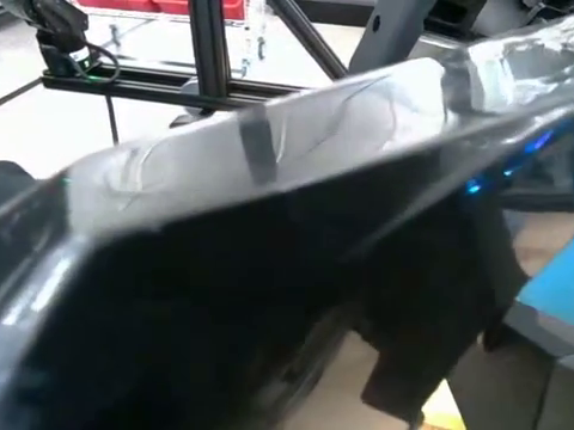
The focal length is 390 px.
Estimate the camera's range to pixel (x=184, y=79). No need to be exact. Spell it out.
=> fifty-nine centimetres
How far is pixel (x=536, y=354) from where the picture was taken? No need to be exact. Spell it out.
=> six centimetres
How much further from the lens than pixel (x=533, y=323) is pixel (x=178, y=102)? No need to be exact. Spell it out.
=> fifty centimetres
